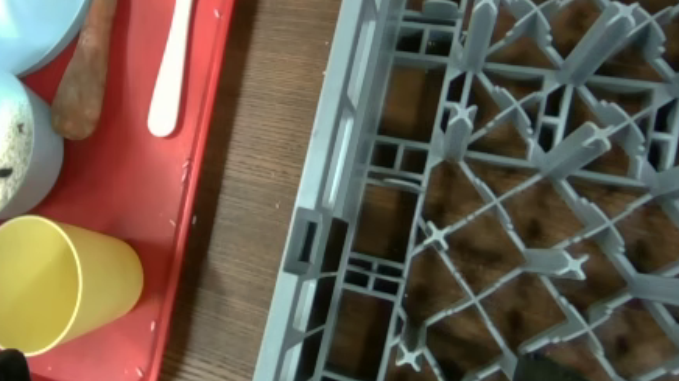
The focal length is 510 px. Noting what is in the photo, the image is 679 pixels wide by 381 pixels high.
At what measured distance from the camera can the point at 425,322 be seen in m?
0.290

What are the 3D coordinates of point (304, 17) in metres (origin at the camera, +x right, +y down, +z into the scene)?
(-0.024, -0.117, 0.342)

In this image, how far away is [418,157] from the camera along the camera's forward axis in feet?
1.013

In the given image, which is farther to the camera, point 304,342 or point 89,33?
point 89,33

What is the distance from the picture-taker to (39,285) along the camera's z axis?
0.959 ft

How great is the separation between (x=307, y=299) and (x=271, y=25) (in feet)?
0.638

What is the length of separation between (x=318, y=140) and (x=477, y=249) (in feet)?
0.433

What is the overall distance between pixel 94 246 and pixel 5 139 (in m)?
0.153

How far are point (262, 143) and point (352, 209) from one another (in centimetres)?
8.5

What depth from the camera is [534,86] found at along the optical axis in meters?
0.304

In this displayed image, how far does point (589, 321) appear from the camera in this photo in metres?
0.280

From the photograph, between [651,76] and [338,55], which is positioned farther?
[651,76]

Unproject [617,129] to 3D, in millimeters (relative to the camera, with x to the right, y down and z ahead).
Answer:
(137, -30, 271)

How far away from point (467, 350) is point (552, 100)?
14.9 cm

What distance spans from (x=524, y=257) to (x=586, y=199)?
0.151ft

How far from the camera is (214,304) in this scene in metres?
0.328

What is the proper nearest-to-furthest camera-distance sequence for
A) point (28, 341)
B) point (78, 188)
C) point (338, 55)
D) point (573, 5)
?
point (338, 55) → point (28, 341) → point (573, 5) → point (78, 188)

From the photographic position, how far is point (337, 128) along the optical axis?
23.2 centimetres

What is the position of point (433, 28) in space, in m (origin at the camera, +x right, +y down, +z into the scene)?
(0.055, -0.096, 0.309)

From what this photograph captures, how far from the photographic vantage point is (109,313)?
0.290 metres

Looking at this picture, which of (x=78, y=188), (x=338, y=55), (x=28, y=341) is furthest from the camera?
(x=78, y=188)

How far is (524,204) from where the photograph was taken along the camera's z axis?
0.304 meters

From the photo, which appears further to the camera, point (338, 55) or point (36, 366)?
point (36, 366)
